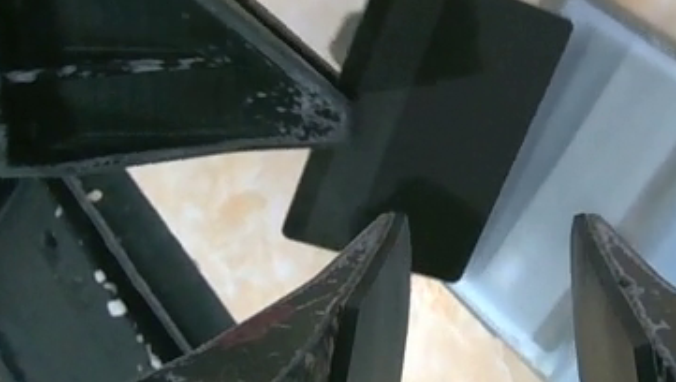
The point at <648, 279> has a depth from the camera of 10.3 cm.
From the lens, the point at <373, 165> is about 22.1 cm away.
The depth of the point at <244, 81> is 20.5 cm.
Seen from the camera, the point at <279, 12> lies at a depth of 33.4 cm.
